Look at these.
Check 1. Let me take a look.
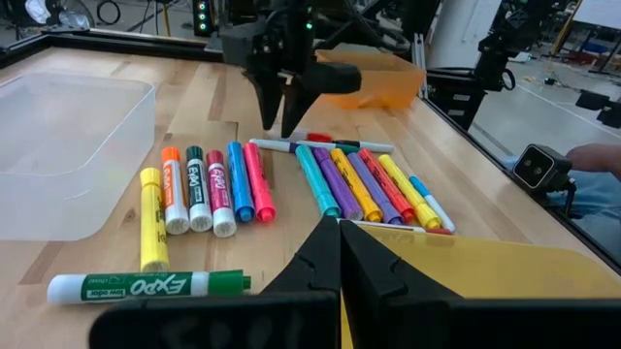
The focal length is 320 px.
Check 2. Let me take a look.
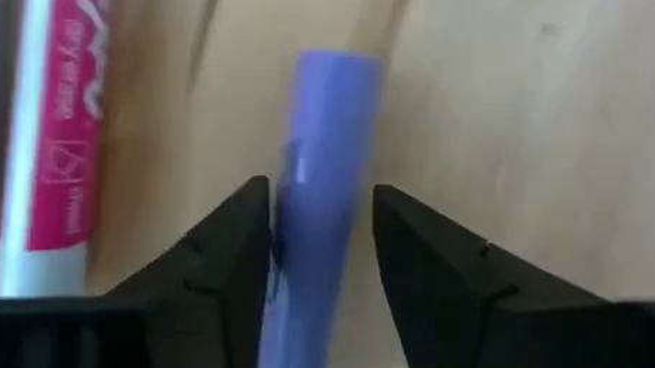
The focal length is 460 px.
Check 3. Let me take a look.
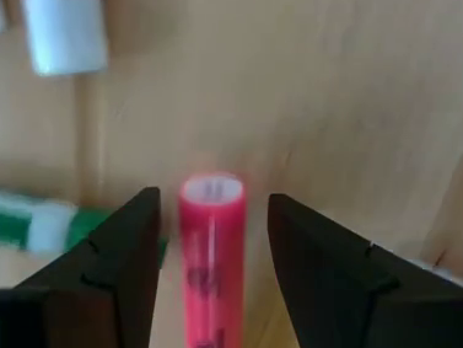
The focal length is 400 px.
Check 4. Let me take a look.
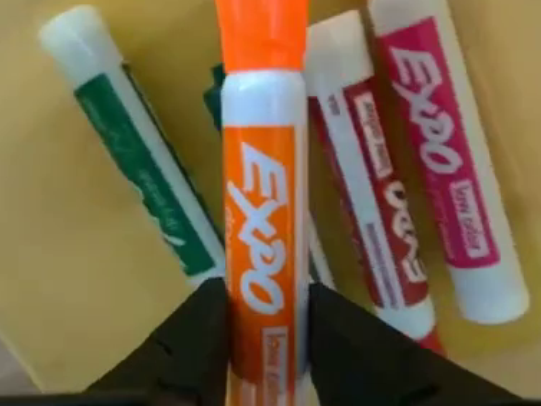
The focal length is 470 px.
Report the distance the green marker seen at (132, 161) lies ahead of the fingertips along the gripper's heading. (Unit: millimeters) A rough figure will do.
around 29 mm

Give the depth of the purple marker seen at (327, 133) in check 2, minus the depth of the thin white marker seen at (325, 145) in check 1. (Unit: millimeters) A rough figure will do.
-307 mm

